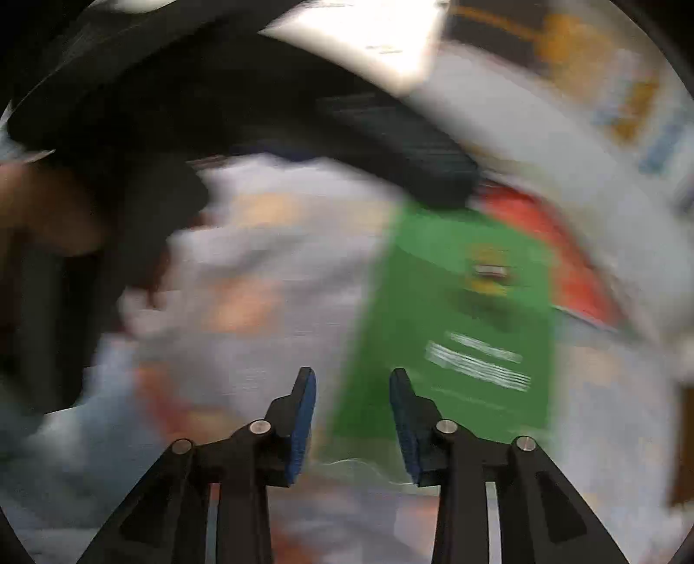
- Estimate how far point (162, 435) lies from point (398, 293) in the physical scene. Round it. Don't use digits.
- seventeen centimetres
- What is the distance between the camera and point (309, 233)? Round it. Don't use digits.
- twenty centimetres
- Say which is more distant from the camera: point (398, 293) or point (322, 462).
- point (398, 293)
